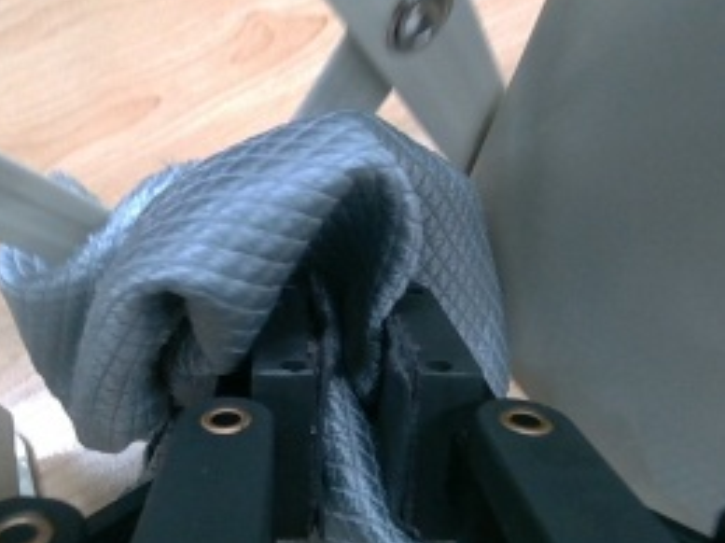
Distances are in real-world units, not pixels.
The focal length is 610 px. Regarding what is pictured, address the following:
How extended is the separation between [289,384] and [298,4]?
7.22 inches

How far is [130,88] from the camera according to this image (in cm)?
19.5

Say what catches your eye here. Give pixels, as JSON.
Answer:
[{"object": "folding rack", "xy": [440, 62]}, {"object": "grey quilted cloth", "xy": [247, 261]}]

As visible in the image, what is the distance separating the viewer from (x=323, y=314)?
9.6 centimetres

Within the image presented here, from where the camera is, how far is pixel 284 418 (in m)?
0.08

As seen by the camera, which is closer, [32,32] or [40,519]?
[40,519]

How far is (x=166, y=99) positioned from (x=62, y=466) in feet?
0.39

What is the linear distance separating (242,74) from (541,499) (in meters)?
0.18

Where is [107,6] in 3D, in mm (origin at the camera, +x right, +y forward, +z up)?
(-93, 213, 96)

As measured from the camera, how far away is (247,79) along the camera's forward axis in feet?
0.66

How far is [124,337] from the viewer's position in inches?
3.21

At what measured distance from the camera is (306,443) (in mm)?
77

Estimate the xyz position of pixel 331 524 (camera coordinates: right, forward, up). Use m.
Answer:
(-0.004, 0.082, -0.035)

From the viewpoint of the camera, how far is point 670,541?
5.6cm

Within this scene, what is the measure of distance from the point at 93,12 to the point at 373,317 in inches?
7.22

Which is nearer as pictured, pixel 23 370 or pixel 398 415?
pixel 398 415

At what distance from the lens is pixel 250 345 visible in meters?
0.09

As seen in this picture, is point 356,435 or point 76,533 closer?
point 76,533
